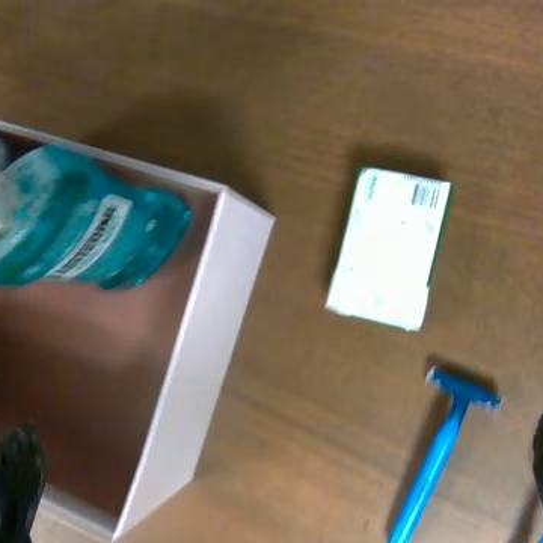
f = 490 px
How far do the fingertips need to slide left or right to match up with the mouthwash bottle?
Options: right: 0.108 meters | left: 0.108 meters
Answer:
left: 0.108 meters
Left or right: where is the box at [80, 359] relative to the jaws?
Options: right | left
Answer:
left
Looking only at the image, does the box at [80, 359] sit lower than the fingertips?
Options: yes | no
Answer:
no
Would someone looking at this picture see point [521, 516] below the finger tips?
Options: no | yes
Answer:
yes
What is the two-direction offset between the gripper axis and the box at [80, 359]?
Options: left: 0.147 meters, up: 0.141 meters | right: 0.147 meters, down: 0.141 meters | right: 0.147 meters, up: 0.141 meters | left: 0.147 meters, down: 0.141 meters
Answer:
left: 0.147 meters, down: 0.141 meters
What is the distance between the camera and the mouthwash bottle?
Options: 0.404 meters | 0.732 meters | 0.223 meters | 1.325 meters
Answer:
0.223 meters
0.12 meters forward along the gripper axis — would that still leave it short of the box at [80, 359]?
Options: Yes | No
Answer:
Yes
